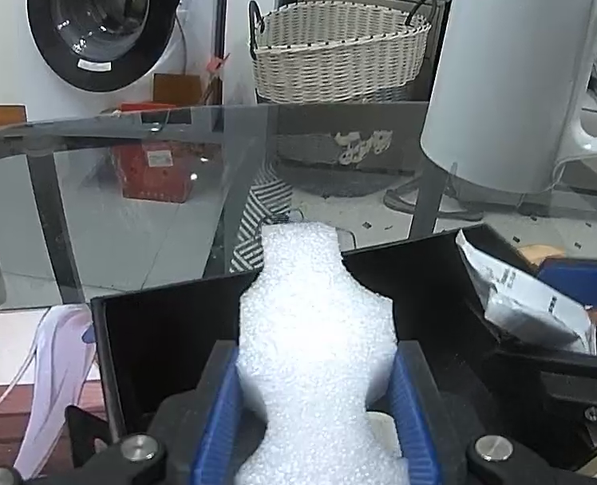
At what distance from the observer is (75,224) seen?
338 mm

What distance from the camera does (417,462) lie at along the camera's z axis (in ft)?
0.280

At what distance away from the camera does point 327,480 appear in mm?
89

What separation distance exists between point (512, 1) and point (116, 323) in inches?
14.02

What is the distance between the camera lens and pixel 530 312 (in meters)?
0.118

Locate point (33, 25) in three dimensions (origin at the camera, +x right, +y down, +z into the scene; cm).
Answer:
(-73.4, -58.6, 110.6)

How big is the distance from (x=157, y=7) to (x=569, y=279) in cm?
114.2

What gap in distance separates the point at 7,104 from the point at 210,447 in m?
1.685

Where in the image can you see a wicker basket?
(338, 57)

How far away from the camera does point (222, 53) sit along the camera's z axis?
4.119 ft

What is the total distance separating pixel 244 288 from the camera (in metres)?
0.179

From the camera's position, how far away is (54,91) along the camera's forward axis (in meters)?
1.267

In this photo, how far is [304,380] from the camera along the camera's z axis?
106mm

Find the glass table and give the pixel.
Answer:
[131, 169]

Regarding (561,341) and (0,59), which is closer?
(561,341)

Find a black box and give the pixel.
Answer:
[163,345]

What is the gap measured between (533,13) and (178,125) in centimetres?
34.9

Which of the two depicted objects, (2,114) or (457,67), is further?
(2,114)

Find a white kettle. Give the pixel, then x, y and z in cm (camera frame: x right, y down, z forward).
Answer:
(530,57), at (18.7, -14.9, 34.5)

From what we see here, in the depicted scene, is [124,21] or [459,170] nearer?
[459,170]

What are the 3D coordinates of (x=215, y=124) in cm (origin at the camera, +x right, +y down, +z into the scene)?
(-8.5, -11.9, 48.3)
